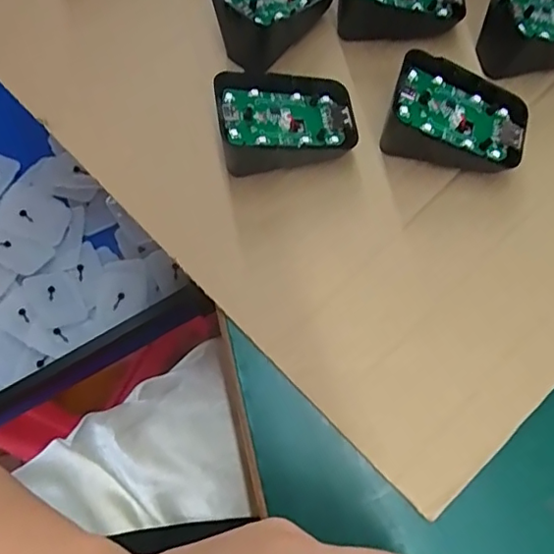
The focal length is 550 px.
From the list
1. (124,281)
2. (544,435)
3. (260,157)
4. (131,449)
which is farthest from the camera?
(124,281)

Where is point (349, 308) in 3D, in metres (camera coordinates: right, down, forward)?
(0.035, 0.016, 0.268)

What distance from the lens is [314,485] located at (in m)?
0.243

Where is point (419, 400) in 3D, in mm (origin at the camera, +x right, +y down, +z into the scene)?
(65, 56, 251)

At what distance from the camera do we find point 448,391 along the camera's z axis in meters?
0.250

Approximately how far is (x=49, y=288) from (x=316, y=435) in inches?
14.93

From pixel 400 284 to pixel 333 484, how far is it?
0.098 meters

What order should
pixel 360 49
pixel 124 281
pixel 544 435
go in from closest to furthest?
pixel 544 435 < pixel 360 49 < pixel 124 281

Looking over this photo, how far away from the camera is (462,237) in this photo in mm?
277

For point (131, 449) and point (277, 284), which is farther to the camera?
point (131, 449)

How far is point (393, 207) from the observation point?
282mm

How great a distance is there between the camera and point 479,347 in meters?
0.257

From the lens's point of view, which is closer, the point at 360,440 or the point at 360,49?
the point at 360,440

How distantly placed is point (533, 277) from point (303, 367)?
0.395 ft

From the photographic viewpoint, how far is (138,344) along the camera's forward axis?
0.503 meters

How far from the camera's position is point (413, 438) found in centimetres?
24.5

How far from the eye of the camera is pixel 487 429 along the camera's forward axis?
0.791 feet

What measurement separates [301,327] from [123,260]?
33.5 cm

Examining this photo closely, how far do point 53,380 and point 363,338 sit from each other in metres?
0.304

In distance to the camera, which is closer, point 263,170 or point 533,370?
point 533,370

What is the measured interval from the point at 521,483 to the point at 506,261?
103mm

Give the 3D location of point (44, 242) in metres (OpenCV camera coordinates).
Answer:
(-0.237, -0.036, 0.563)

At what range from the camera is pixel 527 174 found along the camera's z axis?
0.945ft
